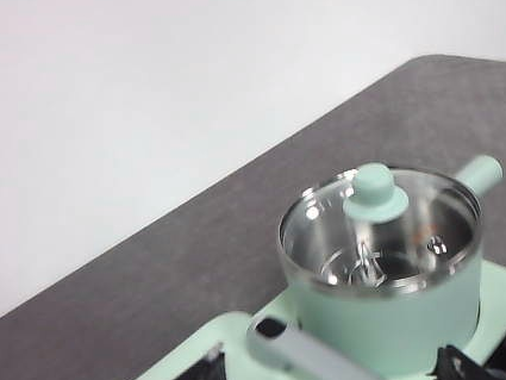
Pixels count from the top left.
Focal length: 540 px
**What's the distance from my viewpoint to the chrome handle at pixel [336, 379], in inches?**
Approximately 13 in.

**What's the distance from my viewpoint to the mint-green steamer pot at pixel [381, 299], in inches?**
Approximately 14 in.

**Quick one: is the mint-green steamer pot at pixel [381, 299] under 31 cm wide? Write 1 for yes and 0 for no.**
1

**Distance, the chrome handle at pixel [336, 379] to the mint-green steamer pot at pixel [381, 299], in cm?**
6 cm or so.

